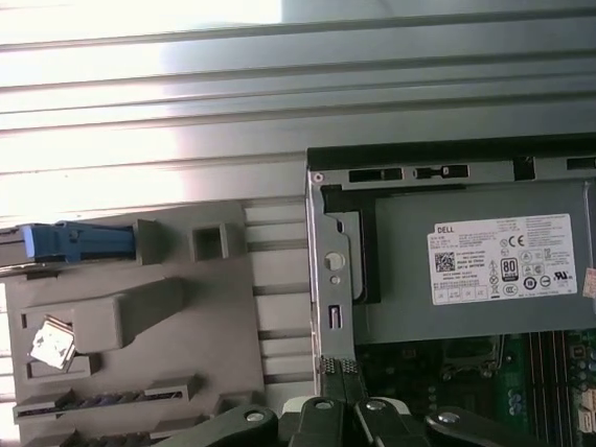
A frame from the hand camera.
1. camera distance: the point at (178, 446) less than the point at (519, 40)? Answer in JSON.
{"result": true}
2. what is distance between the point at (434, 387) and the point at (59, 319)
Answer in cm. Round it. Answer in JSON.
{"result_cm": 33}
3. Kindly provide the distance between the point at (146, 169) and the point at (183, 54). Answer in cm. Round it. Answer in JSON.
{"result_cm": 11}
